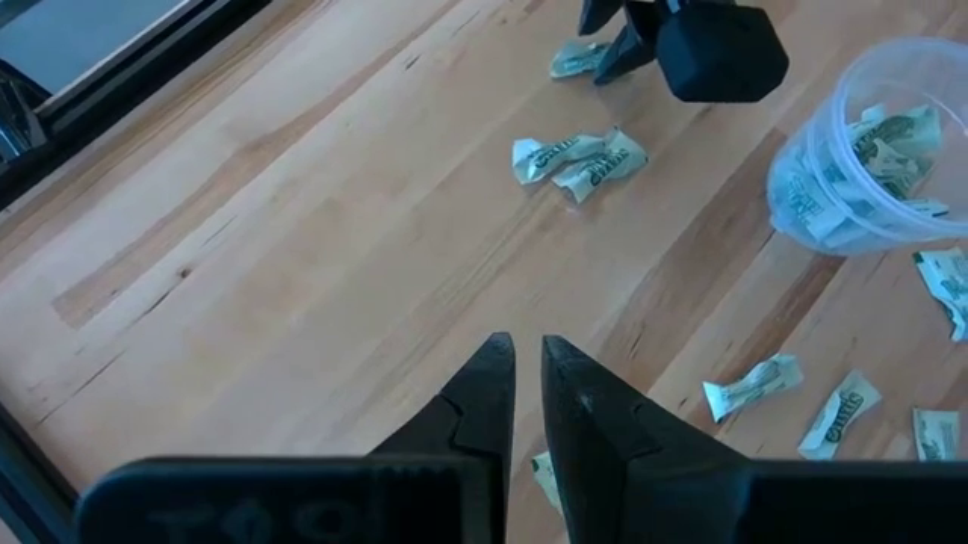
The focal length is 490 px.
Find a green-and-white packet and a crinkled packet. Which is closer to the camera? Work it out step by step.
Green-and-white packet: at (775, 377), depth ≈ 27.7 cm
Crinkled packet: at (623, 157), depth ≈ 31.4 cm
Depths: 27.7 < 31.4
Closer: green-and-white packet
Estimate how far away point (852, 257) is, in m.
0.308
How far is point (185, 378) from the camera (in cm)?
27.8
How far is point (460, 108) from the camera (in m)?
0.328
